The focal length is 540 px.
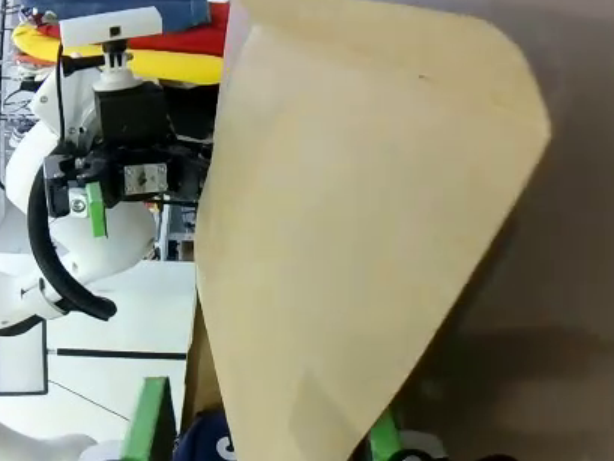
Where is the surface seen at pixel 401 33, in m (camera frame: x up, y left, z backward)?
(0.055, -0.027, -0.144)

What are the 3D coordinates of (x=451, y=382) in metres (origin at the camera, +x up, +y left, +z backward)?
(-0.065, -0.064, -0.226)

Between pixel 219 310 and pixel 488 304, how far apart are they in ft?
0.461

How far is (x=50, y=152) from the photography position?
426 millimetres

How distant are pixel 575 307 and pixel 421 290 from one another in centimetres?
7.3

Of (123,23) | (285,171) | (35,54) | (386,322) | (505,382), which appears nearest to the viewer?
(386,322)

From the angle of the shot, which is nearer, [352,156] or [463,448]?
[352,156]

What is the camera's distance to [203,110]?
174.0 centimetres

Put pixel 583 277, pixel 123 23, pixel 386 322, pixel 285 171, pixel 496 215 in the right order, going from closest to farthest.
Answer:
1. pixel 496 215
2. pixel 386 322
3. pixel 583 277
4. pixel 285 171
5. pixel 123 23

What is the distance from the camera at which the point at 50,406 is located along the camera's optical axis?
1044 millimetres

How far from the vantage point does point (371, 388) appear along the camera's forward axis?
0.423 feet

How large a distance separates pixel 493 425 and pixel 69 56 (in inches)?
15.04

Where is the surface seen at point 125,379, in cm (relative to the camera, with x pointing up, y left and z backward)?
(-33.5, 40.5, -114.3)

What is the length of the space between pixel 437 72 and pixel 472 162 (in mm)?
31

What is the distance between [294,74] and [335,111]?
0.176ft

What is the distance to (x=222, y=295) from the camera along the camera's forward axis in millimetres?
281

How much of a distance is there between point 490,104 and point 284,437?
12.4 cm

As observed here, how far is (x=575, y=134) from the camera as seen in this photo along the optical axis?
0.165m

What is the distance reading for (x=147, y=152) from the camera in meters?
0.381

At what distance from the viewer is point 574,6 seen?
0.529 ft

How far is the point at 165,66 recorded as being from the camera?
159.3 cm

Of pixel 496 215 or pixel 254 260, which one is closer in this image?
pixel 496 215
